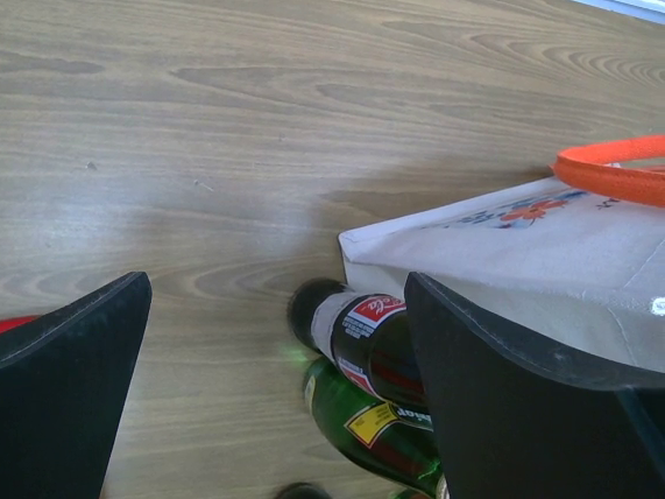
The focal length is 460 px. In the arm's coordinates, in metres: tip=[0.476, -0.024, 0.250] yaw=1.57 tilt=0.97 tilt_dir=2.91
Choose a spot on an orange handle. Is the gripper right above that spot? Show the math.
Orange handle: pixel (618, 173)
Spot straight below the gripper: (196, 264)
Error right in the image ≈ 0.195 m
Error up in the image ≈ 0.051 m
Image right, in the arm's axes = (cos(yaw), sin(yaw)) = (cos(1.57), sin(1.57)) = (0.001, 1.000)
Image up, in the arm's axes = (-sin(yaw), cos(yaw)) = (-1.000, 0.001)
Move = error right × image right + error up × image up = 0.195 × (0.001, 1.000) + 0.051 × (-1.000, 0.001) = (-0.051, 0.195) m
New position = tip + move = (0.476, -0.024) + (-0.051, 0.195) = (0.425, 0.171) m
Length of the move = √((-0.051)² + 0.195²) = 0.202 m
Lined up (within 0.02 m)? 0.202 ≥ 0.02, so no
